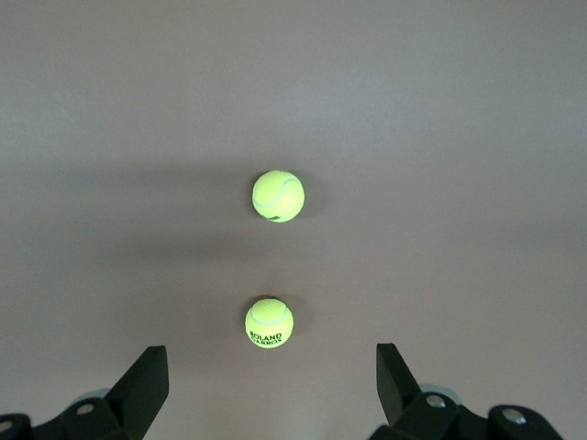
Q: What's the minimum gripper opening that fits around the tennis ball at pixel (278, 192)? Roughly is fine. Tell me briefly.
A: I'd put it at 3 inches.
